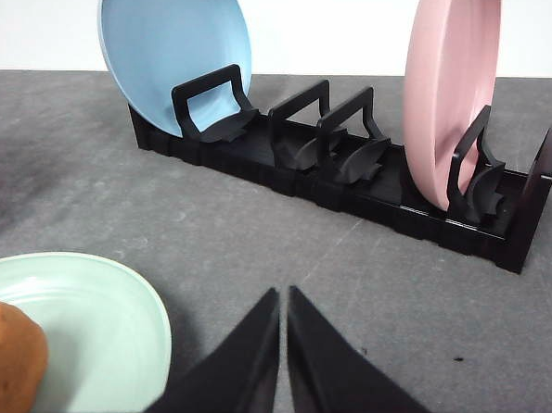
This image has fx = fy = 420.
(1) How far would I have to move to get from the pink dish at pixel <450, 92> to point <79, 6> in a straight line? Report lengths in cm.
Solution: 63.7
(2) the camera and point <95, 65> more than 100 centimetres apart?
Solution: No.
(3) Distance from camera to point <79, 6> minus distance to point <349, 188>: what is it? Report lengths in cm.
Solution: 34.2
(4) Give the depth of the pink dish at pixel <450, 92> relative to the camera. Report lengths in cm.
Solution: 35.7
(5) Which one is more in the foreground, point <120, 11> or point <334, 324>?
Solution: point <334, 324>
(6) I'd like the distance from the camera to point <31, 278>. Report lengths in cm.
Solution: 28.8
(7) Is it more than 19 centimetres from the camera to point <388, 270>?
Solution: Yes.
